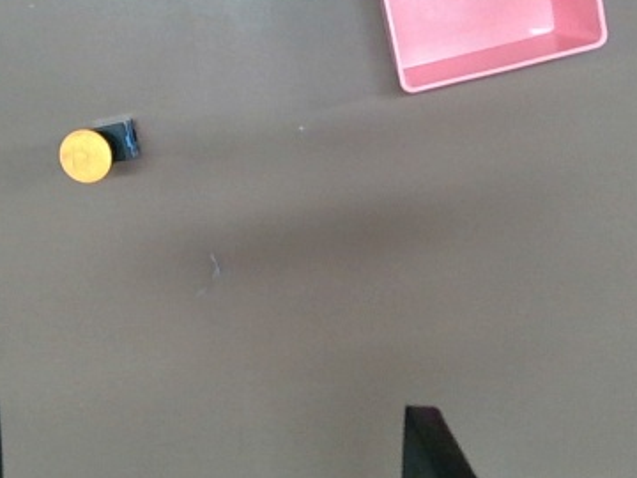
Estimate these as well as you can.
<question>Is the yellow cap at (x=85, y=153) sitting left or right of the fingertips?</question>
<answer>left</answer>
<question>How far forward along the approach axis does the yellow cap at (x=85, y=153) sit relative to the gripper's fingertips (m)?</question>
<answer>0.332</answer>
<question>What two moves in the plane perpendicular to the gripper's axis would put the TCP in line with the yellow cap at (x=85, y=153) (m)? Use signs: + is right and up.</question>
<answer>[-0.106, 0.037]</answer>
